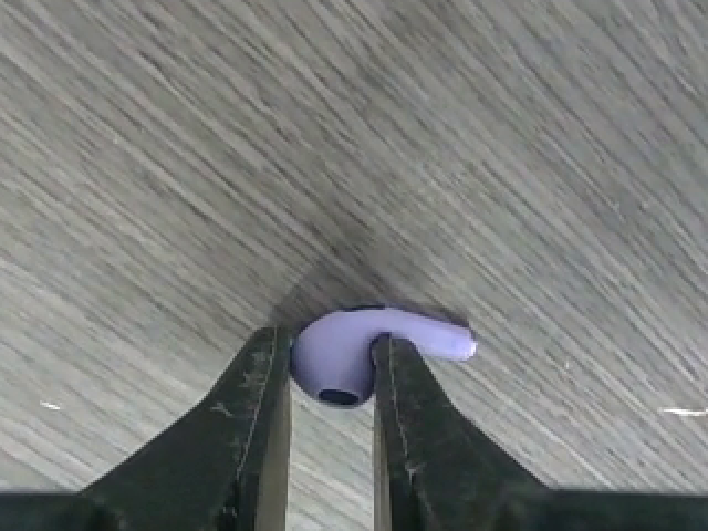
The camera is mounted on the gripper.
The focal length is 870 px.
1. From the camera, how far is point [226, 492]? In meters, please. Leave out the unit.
0.080
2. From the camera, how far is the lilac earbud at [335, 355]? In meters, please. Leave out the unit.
0.146
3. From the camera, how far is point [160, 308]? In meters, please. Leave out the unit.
0.145
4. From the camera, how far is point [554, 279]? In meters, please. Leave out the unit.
0.152
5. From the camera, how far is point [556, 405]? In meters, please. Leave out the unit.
0.165
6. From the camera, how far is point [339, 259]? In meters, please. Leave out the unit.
0.145
